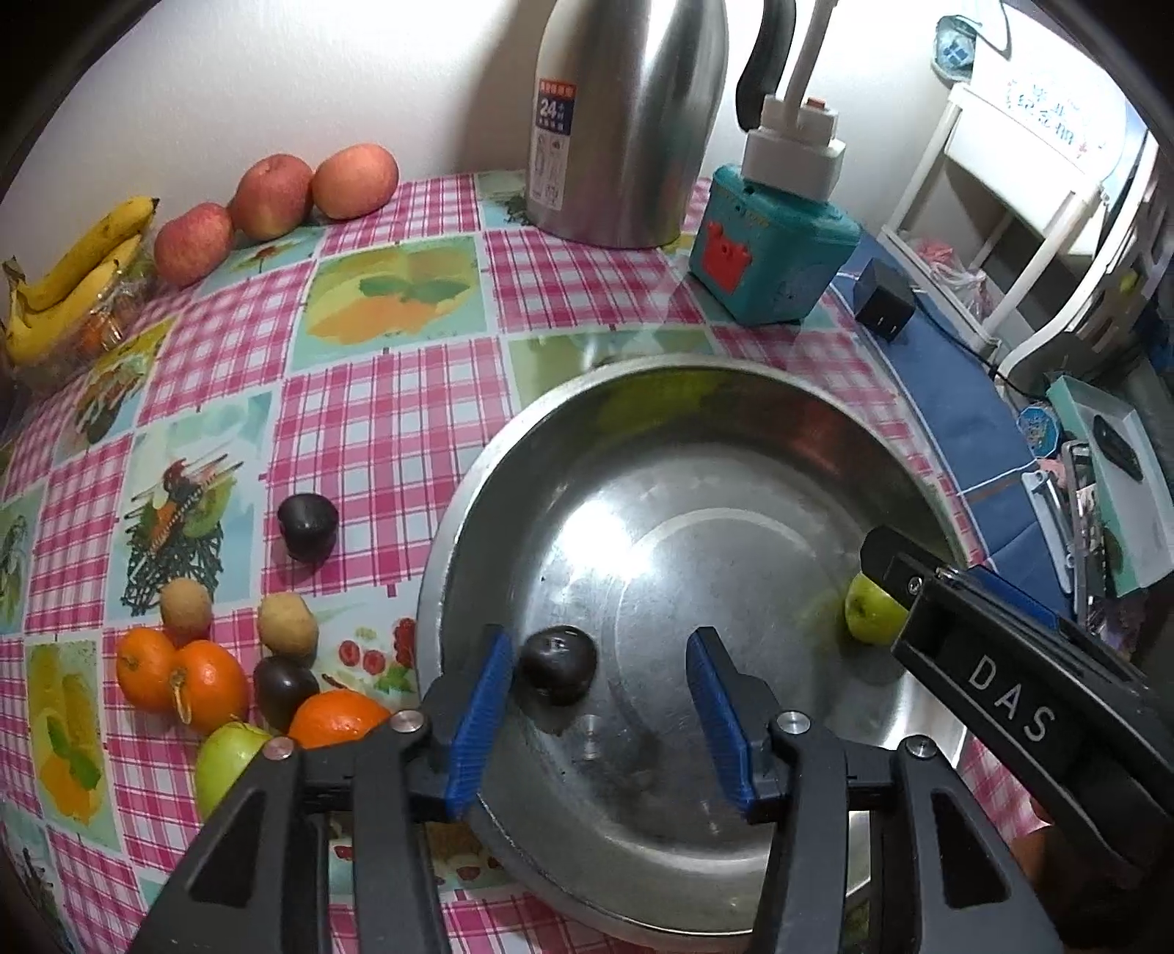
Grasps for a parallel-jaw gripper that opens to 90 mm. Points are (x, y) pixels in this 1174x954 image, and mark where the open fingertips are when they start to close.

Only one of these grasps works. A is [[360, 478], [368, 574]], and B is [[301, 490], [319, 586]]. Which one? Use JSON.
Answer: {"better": "B", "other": "misses"}

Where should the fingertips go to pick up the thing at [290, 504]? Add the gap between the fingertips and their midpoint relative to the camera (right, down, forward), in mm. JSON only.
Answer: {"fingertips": [[278, 578], [355, 489]], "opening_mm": 50, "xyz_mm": [-113, 7, 158]}

